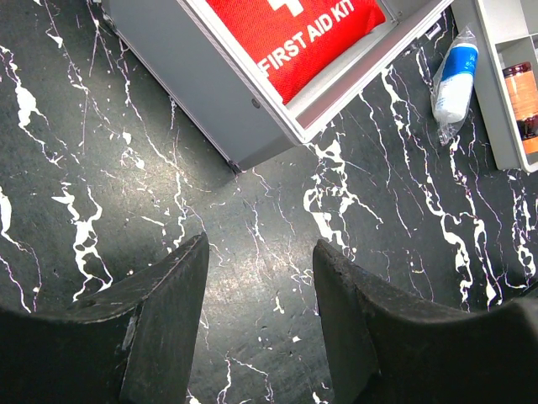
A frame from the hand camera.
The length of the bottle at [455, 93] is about 0.09 m.
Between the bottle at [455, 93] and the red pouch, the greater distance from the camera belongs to the bottle.
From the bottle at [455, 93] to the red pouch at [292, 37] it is 0.20 m.
